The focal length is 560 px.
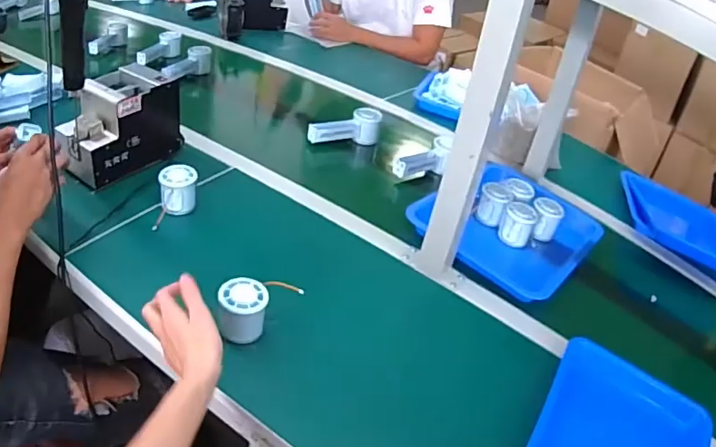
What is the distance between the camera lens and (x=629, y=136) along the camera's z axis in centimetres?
140.7

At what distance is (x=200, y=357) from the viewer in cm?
51.6

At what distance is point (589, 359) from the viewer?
27.70 inches

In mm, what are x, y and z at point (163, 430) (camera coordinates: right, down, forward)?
(-166, 174, 432)

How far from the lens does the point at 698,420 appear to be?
2.085 ft

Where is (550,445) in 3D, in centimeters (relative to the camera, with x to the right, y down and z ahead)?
(22.3, 24.4, 57.0)

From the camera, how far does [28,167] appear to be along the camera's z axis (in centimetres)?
64.2

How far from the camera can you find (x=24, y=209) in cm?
63.1

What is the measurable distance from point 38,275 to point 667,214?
1.523m

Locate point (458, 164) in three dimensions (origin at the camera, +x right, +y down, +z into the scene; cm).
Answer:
(12.8, -7.7, 70.3)

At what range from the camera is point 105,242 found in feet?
2.467

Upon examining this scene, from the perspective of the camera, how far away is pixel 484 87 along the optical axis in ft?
2.108

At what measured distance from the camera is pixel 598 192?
116.5 centimetres
